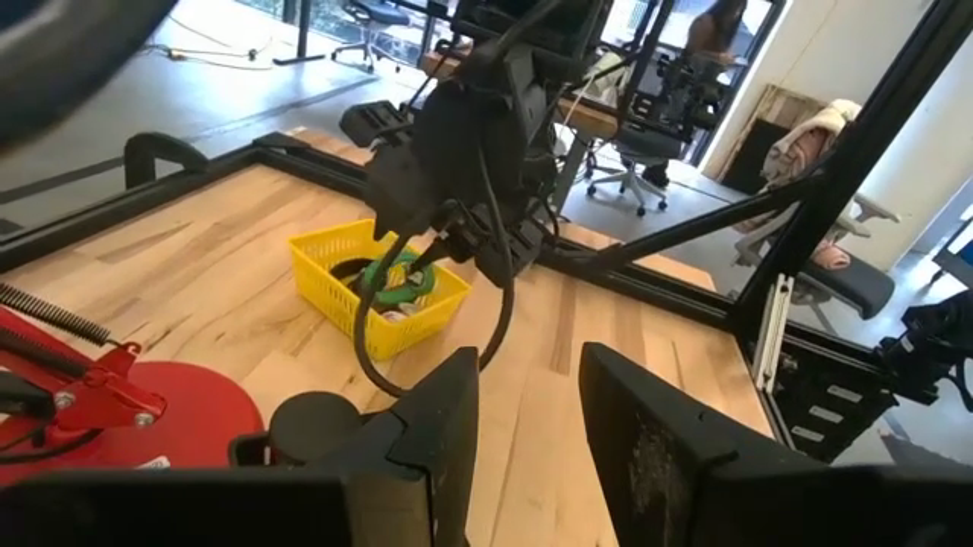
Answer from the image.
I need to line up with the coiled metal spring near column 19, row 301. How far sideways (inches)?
left by 9.6
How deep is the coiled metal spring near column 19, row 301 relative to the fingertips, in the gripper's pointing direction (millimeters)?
125
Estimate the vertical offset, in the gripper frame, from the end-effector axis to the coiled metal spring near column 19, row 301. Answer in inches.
down by 1.5
